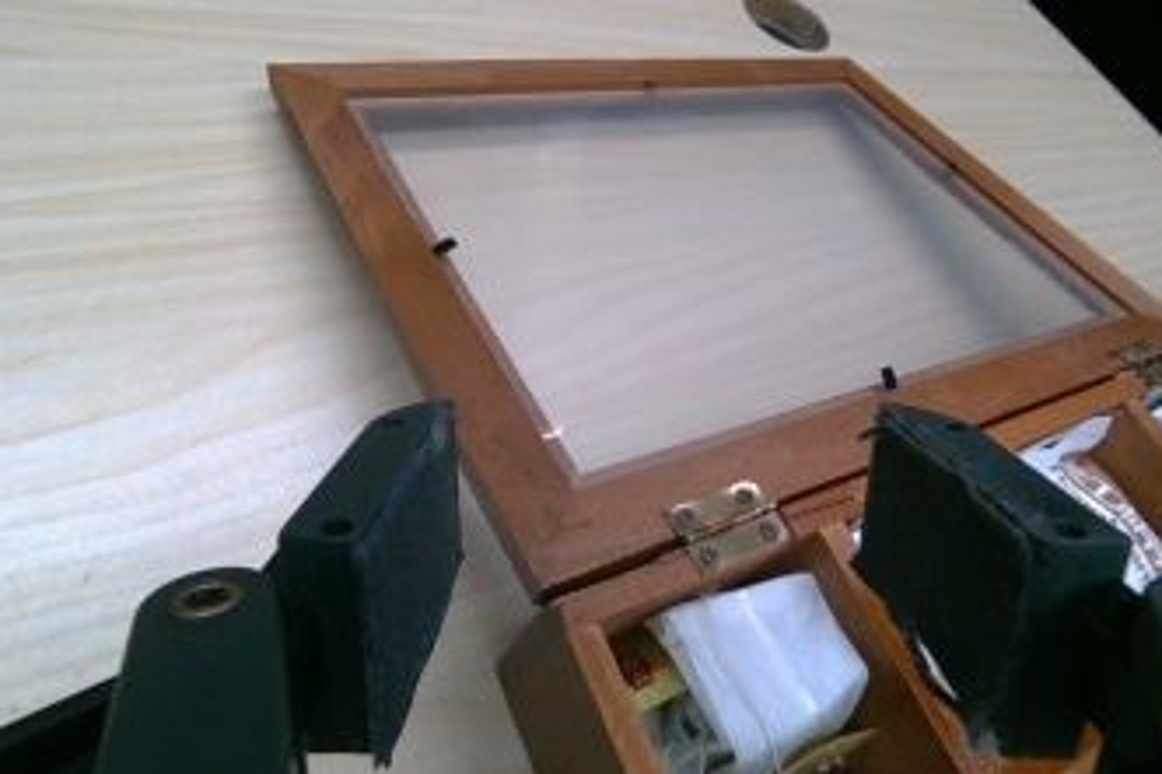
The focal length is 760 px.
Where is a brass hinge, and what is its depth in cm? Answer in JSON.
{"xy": [729, 523], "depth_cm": 15.9}
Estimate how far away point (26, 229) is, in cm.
19.6
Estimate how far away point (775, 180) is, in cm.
31.4
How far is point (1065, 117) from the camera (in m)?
0.441
